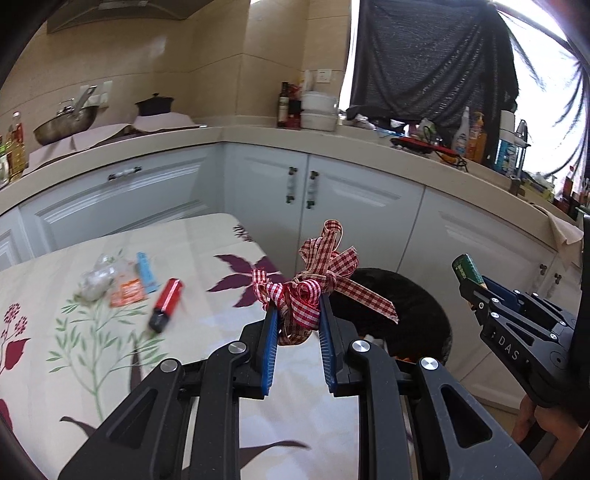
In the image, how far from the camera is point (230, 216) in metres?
0.467

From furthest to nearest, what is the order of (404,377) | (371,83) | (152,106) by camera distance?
(371,83) → (152,106) → (404,377)

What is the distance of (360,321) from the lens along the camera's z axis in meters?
0.504

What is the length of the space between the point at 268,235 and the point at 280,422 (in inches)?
29.22

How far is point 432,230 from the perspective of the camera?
0.504m

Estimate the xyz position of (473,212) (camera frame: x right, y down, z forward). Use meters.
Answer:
(0.416, -0.083, 0.413)

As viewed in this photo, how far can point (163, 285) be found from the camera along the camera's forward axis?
0.878 feet

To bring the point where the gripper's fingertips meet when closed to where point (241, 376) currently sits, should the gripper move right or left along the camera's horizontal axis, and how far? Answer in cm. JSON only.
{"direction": "left", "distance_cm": 1.9}

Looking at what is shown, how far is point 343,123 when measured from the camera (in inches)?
40.37

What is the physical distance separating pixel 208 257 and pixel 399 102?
1.119m

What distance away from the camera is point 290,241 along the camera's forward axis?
80.3cm

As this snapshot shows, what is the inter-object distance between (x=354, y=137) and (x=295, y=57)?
590 mm

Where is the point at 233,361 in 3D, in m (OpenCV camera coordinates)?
(-0.022, 0.039, 0.070)

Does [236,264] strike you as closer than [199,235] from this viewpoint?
Yes

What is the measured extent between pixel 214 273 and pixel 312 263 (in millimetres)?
213

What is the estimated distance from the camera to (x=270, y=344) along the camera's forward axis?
3.23 inches

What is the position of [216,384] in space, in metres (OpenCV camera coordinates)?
(-0.025, 0.042, 0.057)

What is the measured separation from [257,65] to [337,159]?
0.712m

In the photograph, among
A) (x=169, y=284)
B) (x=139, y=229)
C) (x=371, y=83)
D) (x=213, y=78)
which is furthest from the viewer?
(x=371, y=83)

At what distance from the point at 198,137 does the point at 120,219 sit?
0.395m

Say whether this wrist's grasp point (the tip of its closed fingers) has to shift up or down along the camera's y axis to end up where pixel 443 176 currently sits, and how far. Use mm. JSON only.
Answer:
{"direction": "up", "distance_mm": 196}

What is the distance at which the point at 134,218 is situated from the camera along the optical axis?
613 millimetres

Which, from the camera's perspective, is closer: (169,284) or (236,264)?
(169,284)

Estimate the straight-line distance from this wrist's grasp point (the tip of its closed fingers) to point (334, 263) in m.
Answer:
0.034

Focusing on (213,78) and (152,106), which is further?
(213,78)

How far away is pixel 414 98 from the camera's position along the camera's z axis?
82.7cm

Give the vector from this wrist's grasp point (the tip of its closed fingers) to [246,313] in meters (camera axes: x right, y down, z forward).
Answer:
(-0.059, 0.041, 0.120)
